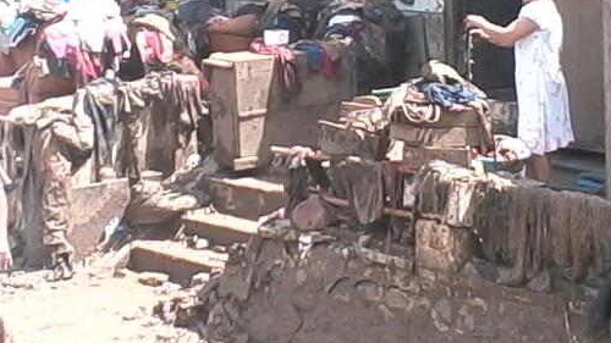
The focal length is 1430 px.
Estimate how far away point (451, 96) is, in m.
8.828
